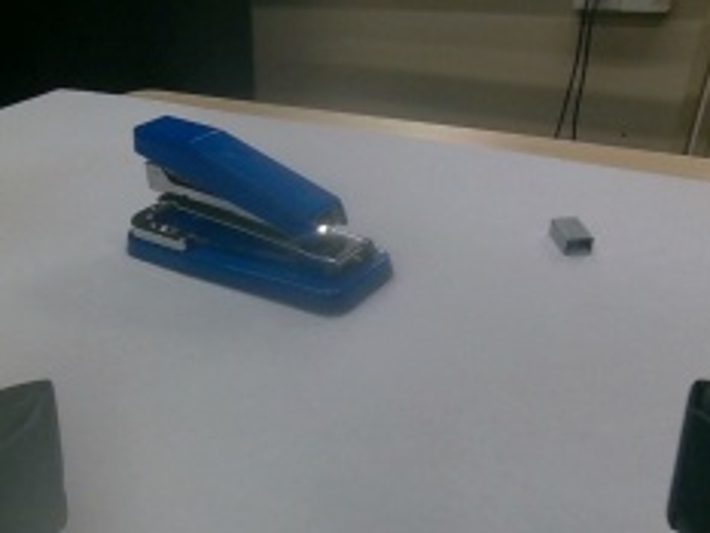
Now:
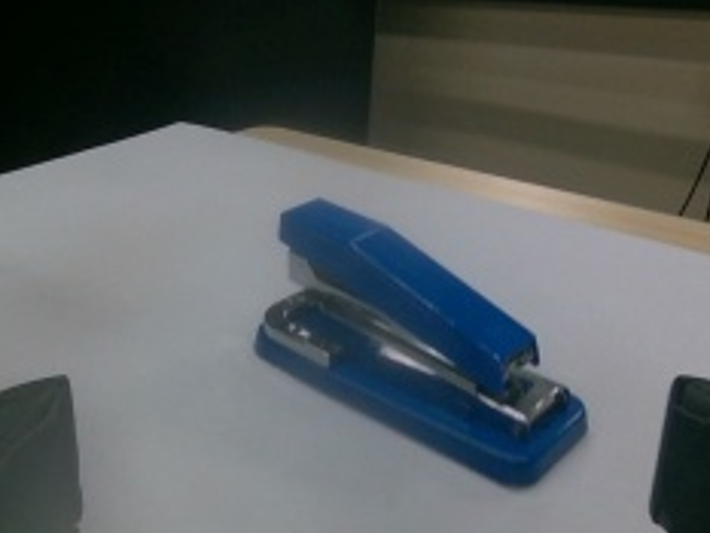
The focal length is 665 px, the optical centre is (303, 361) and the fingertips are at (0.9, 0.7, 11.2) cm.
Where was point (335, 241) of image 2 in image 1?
[178, 144]
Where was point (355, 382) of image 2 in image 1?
[204, 257]
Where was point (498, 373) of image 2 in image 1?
[310, 227]
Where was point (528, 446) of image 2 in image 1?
[340, 281]
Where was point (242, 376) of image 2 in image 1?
[115, 271]
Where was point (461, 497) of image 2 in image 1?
[289, 329]
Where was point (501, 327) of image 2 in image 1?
[312, 193]
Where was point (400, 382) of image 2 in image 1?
[241, 252]
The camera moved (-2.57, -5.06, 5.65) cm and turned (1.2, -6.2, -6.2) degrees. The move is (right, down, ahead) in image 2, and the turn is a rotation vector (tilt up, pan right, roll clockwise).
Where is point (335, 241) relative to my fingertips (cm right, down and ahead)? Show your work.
Same point in image 1: (178, 144)
Lens distortion: small
Without the rotation = (178, 144) rotated by (-1.2, 6.2, 6.2) degrees = (275, 154)
Disparity in y = 154 - 241 = -87 px
Pixels from centre = 154 - 361 = -207 px
Depth = (focal length * move down - pixels from centre * move ahead) / disparity = (665 * (-5.06) - (-207) * 5.65) / (-87) = (-3364.9 - (-1169.55)) / (-87) = -2195.35 / (-87) = 25.2 cm
Right of the camera = (x - centre x) * depth / focal length = (335 - 303) * 25.2 / 665 = 1.2 cm
Down from the camera = (y - centre y) * depth / focal length = (241 - 361) * 25.2 / 665 = -4.5 cm
Offset = (right, down, depth) - fingertips = (1.2, -4.5, 25.2) - (0.9, 0.7, 11.2) = (0.3, -5.2, 14.0) cm
Is that point where the fingertips would close? no
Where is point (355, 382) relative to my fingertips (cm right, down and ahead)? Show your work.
Same point in image 1: (204, 257)
Lens distortion: small
Without the rotation = (204, 257) rotated by (-1.2, 6.2, 6.2) degrees = (288, 266)
Disparity in y = 266 - 382 = -116 px
Pixels from centre = 266 - 361 = -95 px
Depth = (focal length * move down - pixels from centre * move ahead) / disparity = (665 * (-5.06) - (-95) * 5.65) / (-116) = (-3364.9 - (-536.75)) / (-116) = -2828.15 / (-116) = 24.4 cm
Right of the camera = (x - centre x) * depth / focal length = (355 - 303) * 24.4 / 665 = 1.9 cm
Down from the camera = (y - centre y) * depth / focal length = (382 - 361) * 24.4 / 665 = 0.8 cm
Offset = (right, down, depth) - fingertips = (1.9, 0.8, 24.4) - (0.9, 0.7, 11.2) = (1.0, 0.1, 13.2) cm
Is that point where the fingertips would close? no
